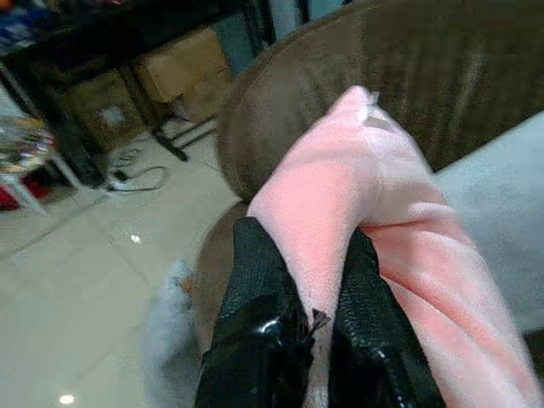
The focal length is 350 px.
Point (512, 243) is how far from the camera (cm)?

33.4 centimetres

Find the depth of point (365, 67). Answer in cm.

64.3 centimetres

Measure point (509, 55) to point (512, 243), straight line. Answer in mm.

331 millimetres

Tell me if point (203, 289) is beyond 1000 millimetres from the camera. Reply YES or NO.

NO

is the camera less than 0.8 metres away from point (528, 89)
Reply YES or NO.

YES

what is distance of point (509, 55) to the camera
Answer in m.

0.511 metres

